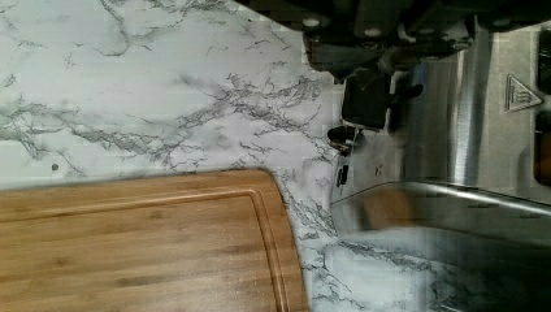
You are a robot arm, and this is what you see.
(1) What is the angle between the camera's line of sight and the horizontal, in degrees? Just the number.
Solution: 77
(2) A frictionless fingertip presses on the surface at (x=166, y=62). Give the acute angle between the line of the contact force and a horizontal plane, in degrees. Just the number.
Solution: 90
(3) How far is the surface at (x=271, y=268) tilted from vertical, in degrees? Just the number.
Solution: 89
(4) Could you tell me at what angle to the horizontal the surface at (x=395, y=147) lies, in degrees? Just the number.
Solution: 69
